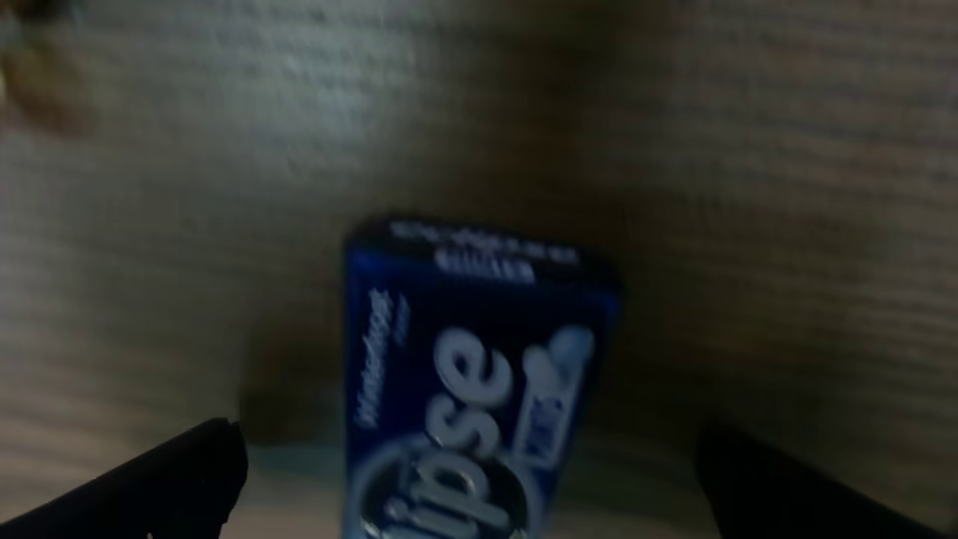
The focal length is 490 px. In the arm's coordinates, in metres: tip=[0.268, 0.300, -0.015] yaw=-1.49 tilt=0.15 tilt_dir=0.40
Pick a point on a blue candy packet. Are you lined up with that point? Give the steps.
Blue candy packet: pixel (479, 396)
Spot straight below the gripper: (478, 424)
Gap right in the picture ≈ 0.001 m
Gap up in the picture ≈ 0.022 m
Picture right, in the arm's axes = (cos(yaw), sin(yaw)) = (cos(-1.49), sin(-1.49)) = (0.081, -0.997)
Picture up, in the arm's axes = (-sin(yaw), cos(yaw)) = (0.997, 0.081)
Move = gap right × picture right + gap up × picture up = 0.001 × (0.081, -0.997) + 0.022 × (0.997, 0.081) = (0.022, 0.001) m
New position = tip + move = (0.268, 0.300) + (0.022, 0.001) = (0.290, 0.301) m
Distance to move = √(0.022² + 0.001²) = 0.022 m
Lined up (within 0.02 m)? 0.022 ≥ 0.02, so no
